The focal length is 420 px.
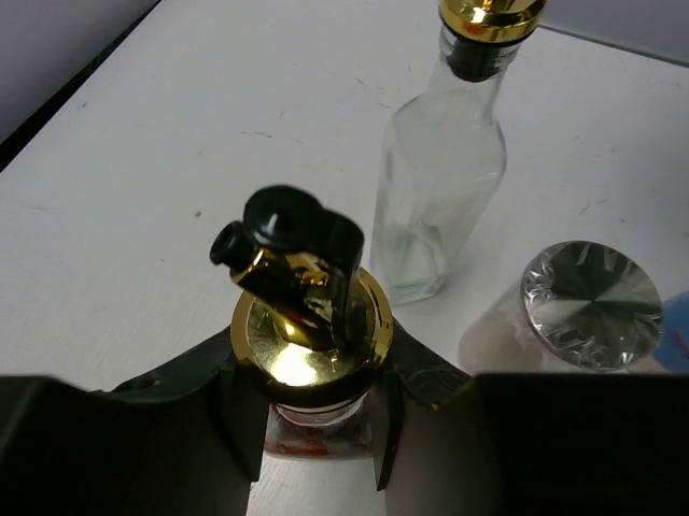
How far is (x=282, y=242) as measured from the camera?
0.241 feet

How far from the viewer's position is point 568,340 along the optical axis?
0.665 ft

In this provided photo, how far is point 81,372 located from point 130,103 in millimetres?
293

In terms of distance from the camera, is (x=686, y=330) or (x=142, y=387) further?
(x=686, y=330)

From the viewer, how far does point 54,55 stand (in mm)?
473

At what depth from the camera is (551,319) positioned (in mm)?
207

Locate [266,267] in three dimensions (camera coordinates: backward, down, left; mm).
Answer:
(-77, 1, 13)

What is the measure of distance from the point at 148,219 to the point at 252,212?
0.37 metres

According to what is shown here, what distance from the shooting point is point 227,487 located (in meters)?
0.09

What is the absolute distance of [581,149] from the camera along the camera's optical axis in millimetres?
429

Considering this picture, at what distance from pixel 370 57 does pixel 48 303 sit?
0.42 meters

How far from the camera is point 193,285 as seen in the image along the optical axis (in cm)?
37.9

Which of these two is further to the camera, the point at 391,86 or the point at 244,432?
the point at 391,86

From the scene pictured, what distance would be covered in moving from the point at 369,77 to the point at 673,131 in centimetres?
32.4

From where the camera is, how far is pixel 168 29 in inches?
20.20

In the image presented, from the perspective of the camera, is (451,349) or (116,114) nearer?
(451,349)

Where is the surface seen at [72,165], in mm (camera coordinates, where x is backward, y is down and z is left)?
(-435, -101, 274)
